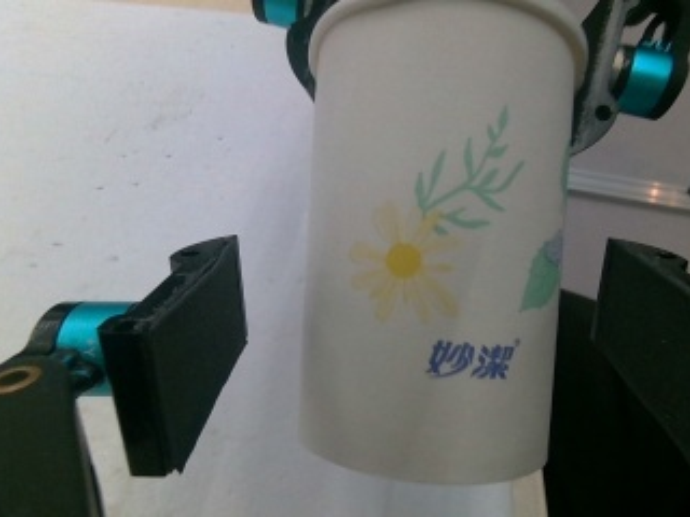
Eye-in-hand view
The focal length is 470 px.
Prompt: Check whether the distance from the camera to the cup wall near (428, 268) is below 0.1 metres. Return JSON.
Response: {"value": true}

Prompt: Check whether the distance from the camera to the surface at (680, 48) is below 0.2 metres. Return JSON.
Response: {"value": true}

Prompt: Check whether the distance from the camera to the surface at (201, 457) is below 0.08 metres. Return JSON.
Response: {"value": false}

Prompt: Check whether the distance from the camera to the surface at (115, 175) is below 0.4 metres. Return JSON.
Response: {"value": true}

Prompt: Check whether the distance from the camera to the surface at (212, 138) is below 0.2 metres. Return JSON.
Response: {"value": false}

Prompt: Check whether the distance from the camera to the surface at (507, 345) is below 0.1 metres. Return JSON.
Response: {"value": true}

